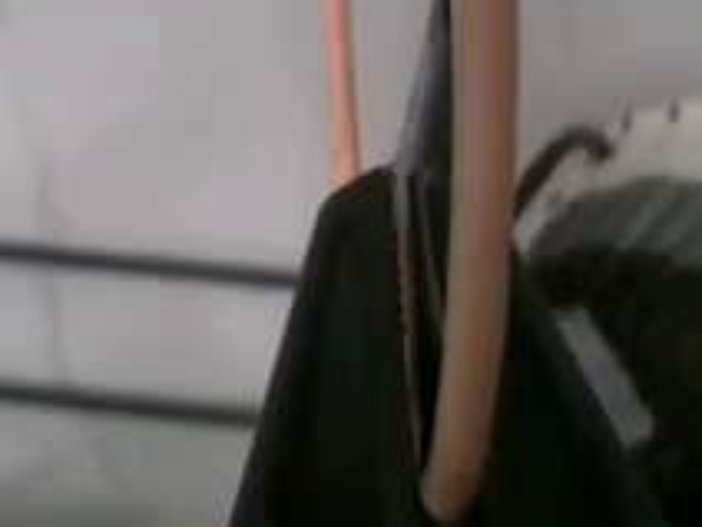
### Which is further into the scene, pixel 653,134 or pixel 634,34?
Pixel 634,34, by depth.

### If I'm looking through this camera, how far away is pixel 193,253?
Somewhere near 110 centimetres.

### Between pixel 634,34 and pixel 144,429, what's the distance?
About 67 centimetres apart.

### Along the viewing direction, how far away is pixel 28,336?
I'd estimate 107 centimetres.

